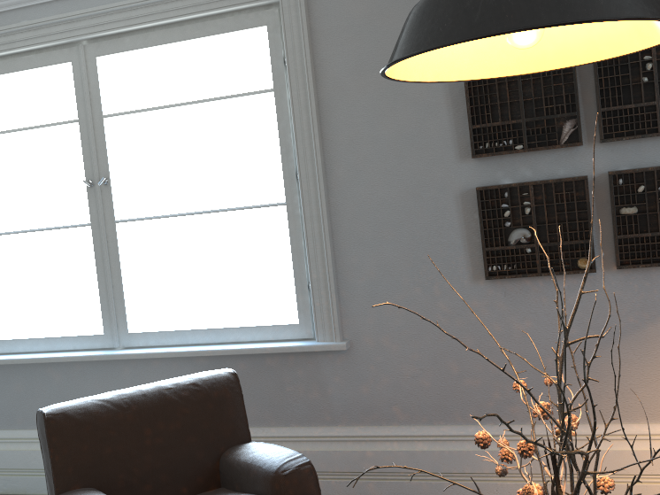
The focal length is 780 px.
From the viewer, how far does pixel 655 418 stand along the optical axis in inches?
134

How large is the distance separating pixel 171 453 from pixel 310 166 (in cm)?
147

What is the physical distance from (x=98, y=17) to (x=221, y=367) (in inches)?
74.8

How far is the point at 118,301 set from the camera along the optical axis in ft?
13.7

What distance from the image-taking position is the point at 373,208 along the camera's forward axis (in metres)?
3.68

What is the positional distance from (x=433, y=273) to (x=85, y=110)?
80.1 inches

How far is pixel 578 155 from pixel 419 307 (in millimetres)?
976

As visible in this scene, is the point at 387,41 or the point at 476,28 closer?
the point at 476,28

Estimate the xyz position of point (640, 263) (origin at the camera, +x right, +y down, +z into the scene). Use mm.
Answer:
(1307, 67, 3330)

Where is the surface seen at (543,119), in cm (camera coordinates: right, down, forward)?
(93, -55, 341)

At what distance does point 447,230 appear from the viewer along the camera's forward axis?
3.59 meters

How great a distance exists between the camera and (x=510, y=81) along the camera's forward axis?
11.1 ft

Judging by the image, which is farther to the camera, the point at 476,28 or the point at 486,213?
the point at 486,213

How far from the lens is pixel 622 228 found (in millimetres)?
3354

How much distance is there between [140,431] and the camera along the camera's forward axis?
2995 millimetres

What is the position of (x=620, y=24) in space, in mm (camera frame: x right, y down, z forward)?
(527, -404, 1425)

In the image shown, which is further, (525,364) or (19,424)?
(19,424)

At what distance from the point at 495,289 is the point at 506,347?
0.27 m

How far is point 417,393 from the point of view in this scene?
3700 mm

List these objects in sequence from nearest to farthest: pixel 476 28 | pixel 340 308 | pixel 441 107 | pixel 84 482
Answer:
pixel 476 28 < pixel 84 482 < pixel 441 107 < pixel 340 308

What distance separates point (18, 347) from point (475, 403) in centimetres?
255

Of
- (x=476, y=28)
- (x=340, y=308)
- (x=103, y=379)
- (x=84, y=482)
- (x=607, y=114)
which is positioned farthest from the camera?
(x=103, y=379)

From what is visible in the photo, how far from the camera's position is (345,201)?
3.72 metres
